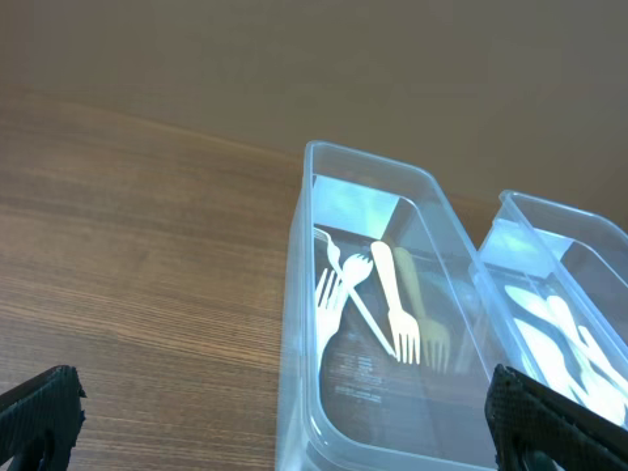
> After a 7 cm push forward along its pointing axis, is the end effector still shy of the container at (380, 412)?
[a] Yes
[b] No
[a] Yes
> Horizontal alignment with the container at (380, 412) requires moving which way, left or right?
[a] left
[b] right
[b] right
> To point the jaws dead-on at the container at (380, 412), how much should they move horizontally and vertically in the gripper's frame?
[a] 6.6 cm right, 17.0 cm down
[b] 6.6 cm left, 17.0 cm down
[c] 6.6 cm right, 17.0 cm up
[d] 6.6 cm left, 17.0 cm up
[a] 6.6 cm right, 17.0 cm down
